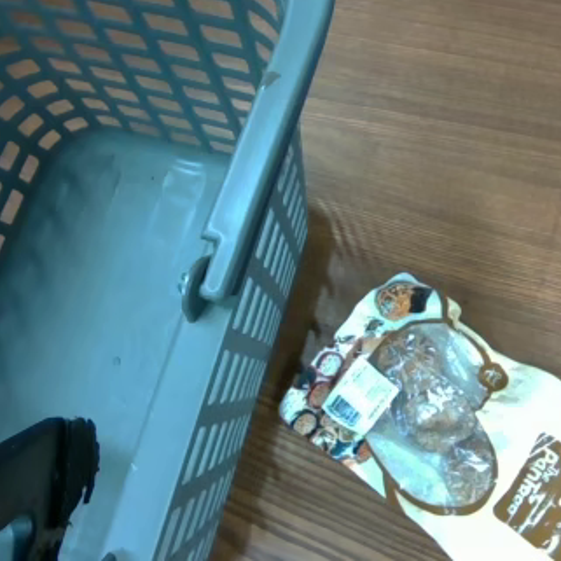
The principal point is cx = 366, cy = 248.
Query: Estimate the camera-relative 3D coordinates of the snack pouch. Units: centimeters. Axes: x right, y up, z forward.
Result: 8.9, -14.2, 40.1
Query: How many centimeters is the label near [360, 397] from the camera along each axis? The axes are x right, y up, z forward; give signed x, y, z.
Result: -0.3, -11.0, 41.8
